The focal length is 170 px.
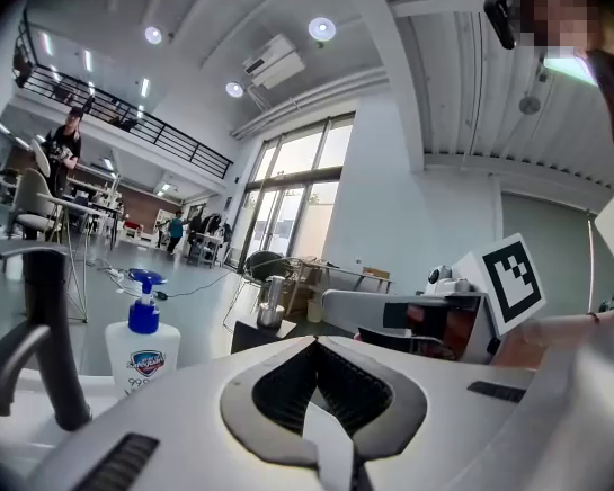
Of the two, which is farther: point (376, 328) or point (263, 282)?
point (263, 282)

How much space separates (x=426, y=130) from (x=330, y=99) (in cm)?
292.4

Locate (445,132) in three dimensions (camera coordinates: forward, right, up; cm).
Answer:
(151.7, 166.7, 141.5)

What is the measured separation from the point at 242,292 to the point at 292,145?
406.0 centimetres

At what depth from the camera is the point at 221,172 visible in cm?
548.7

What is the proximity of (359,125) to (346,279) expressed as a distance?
2.936 meters

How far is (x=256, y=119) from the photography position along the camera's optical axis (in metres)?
4.631

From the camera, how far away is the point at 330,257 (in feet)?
8.498

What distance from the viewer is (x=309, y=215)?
136.55 inches

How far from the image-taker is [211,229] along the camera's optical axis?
4483 millimetres

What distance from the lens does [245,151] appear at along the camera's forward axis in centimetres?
540.4

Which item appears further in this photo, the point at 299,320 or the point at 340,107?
the point at 340,107

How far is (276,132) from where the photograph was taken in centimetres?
482.8

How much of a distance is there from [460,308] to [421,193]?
250.8 centimetres

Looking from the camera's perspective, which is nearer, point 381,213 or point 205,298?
point 205,298

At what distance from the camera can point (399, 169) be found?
7.392ft

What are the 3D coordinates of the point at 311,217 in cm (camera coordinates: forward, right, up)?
(342.1, 8.9, 55.8)
